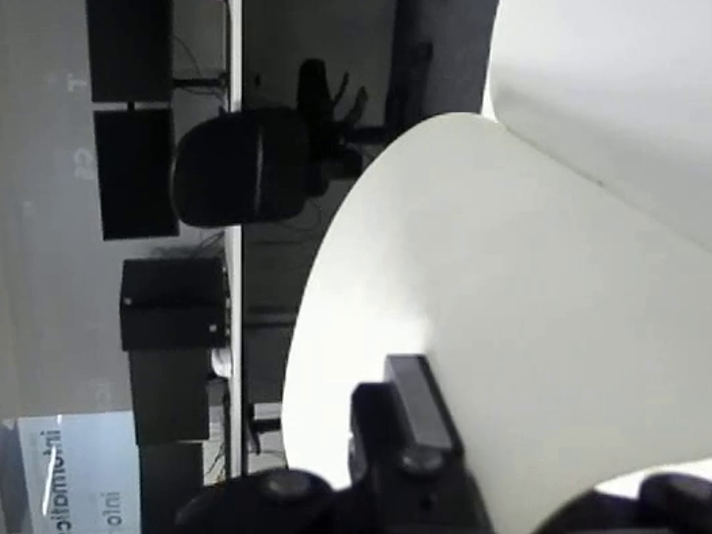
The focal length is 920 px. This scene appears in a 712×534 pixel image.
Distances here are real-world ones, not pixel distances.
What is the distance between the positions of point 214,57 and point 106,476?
224.7 cm

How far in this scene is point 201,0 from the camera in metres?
3.528

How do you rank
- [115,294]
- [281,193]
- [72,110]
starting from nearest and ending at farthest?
[281,193] → [72,110] → [115,294]

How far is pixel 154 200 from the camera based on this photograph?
3.807m

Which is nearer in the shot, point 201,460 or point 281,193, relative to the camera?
point 281,193

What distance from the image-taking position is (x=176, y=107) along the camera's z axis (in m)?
3.732

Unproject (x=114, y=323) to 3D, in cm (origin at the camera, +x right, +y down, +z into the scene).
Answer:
(-112.0, 26.1, 416.2)

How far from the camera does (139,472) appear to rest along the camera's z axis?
14.154 feet

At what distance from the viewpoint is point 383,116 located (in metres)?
3.951

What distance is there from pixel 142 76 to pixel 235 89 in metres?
0.484

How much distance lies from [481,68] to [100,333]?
219.2 centimetres

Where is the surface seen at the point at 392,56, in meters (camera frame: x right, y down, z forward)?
(0.135, -0.851, 3.829)

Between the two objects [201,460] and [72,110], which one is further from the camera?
[201,460]

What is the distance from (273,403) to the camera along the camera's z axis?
436.2cm

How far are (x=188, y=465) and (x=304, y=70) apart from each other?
193.1cm

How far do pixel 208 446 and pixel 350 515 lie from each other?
13.915ft

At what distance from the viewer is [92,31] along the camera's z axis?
3.422 metres

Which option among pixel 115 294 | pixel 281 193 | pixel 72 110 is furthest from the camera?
pixel 115 294

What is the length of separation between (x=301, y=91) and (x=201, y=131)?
54.0 centimetres

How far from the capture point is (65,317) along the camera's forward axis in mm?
4099

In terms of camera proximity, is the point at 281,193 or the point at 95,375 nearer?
the point at 281,193

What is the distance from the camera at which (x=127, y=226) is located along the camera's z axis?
3.836 m

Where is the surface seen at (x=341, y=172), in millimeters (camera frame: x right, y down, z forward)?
(-64, -348, 3452)
